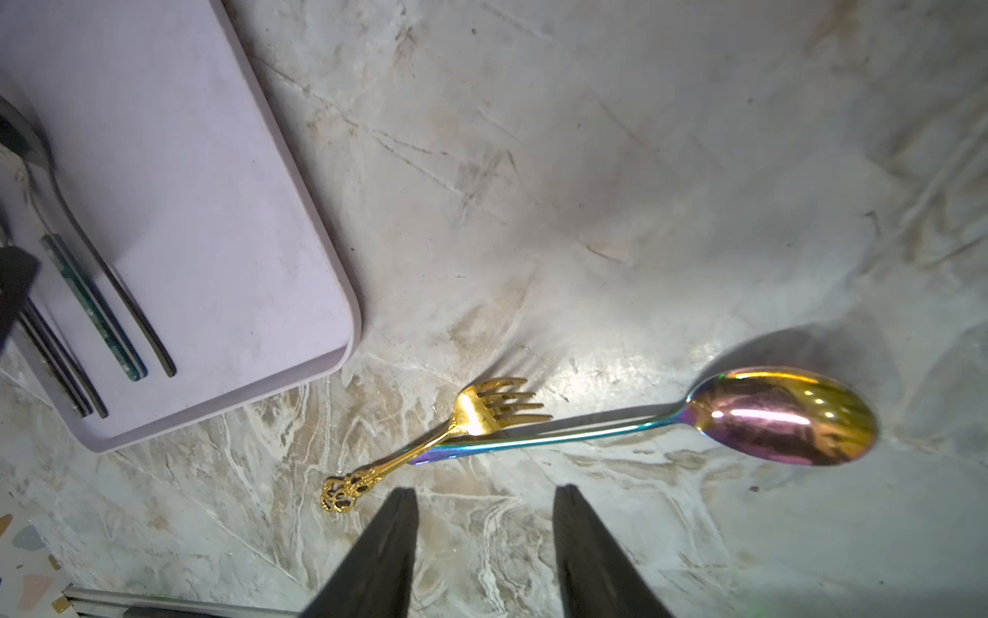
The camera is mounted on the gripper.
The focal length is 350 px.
Q1. If a flashlight at the iridescent spoon at [783, 415] were aimed straight at the teal handle at [87, 294], which way across the photo would its beam point, right or left?
A. right B. left
A1. B.

Q2. Which side of the teal handle at [87, 294] is the gold fork at [485, 406] on, left or right?
A. left B. right
A2. B.

Q3. Is the gold fork at [485, 406] the wrong answer to 'which is more to the left in this image, the gold fork at [485, 406] or the iridescent spoon at [783, 415]?'
A. yes B. no
A3. B.

Q4. Would the teal handle at [87, 294] have a smaller row number than the iridescent spoon at [783, 415] in an image array where row 0 is the top?
A. no B. yes
A4. B.

Q5. With only the camera's flash as light, would the iridescent spoon at [783, 415] receive less flash light than the gold fork at [485, 406]?
A. yes B. no
A5. B.

Q6. In a camera coordinate system whose z axis points into the scene, would the gold fork at [485, 406] sit at a higher z than the iridescent spoon at [783, 415]?
A. yes B. no
A6. A.

